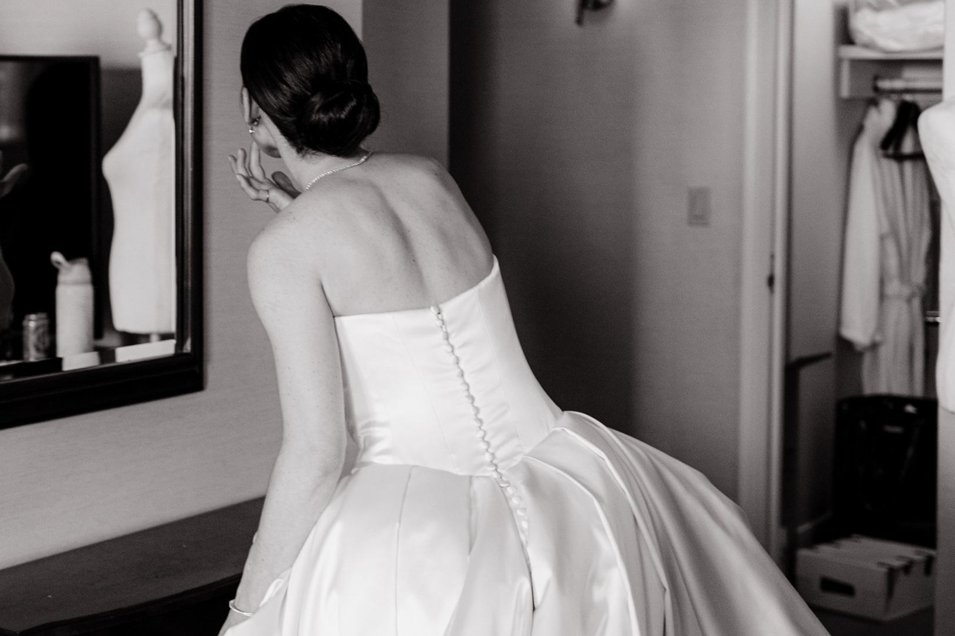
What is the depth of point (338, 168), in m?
2.462
